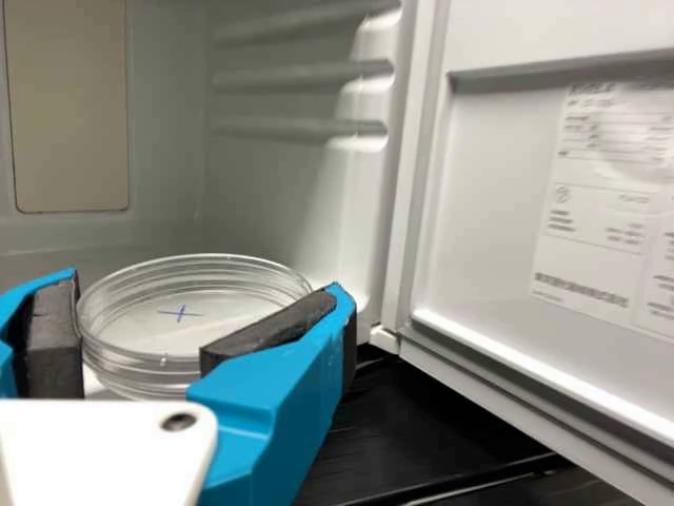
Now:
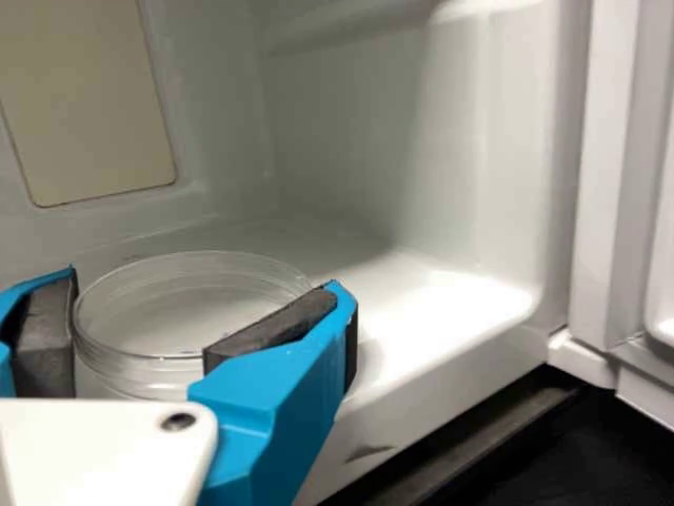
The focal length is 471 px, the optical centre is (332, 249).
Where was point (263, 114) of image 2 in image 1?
[203, 170]
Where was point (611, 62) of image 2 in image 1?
[402, 188]
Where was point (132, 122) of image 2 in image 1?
[104, 161]
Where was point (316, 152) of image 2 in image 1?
[241, 204]
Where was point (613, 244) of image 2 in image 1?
[400, 273]
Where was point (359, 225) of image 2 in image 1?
[266, 256]
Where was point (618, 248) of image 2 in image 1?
[402, 276]
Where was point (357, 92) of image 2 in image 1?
[277, 172]
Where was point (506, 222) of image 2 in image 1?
[353, 259]
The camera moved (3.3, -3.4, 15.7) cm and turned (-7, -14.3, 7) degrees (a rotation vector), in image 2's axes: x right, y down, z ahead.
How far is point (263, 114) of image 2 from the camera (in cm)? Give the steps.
Same point in image 1: (203, 170)
Lens distortion: small
With the camera's turn undone = (203, 170) rotated by (7, 14.3, -7) degrees = (310, 123)
Shift in x = 310 - 263 = 47 px
Pixels from centre = 310 - 332 = -22 px
Depth = (focal length · move right - pixels from centre · move ahead) / shift = (471 · 3.3 - (-22) · 15.7) / 47 = (1554.3 - (-345.4)) / 47 = 1899.7 / 47 = 40.4 cm
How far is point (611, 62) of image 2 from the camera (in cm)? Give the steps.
Same point in image 1: (402, 188)
Lens distortion: small
With the camera's turn undone = (402, 188) rotated by (7, 14.3, -7) degrees = (520, 105)
Shift in x = 520 - 611 = -91 px
Pixels from centre = 520 - 332 = 188 px
Depth = (focal length · move right - pixels from centre · move ahead) / shift = (471 · 3.3 - 188 · 15.7) / (-91) = (1554.3 - 2951.6) / (-91) = -1397.3 / (-91) = 15.4 cm
